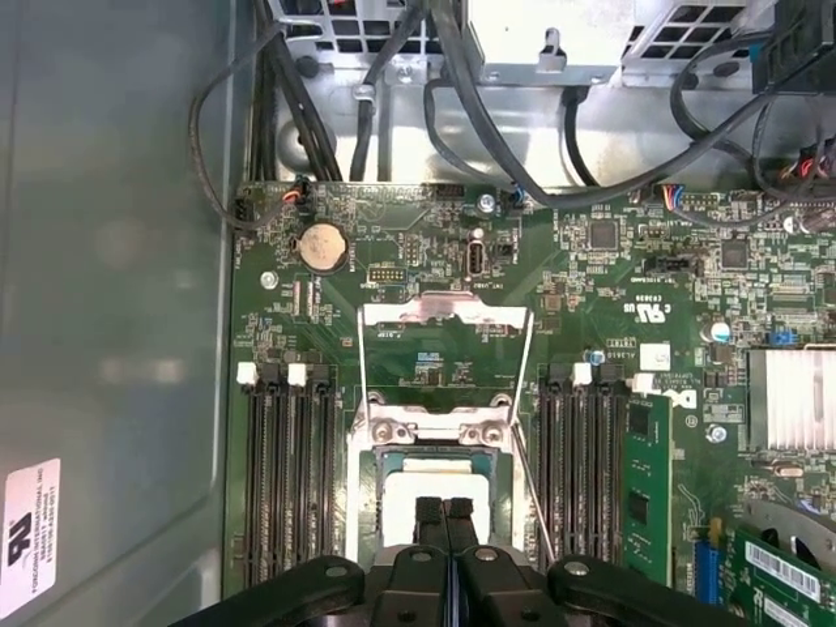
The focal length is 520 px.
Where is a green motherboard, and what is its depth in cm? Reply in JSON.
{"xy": [625, 329], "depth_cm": 22.5}
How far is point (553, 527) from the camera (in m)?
0.218
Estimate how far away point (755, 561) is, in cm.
18.7
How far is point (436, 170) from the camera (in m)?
0.242
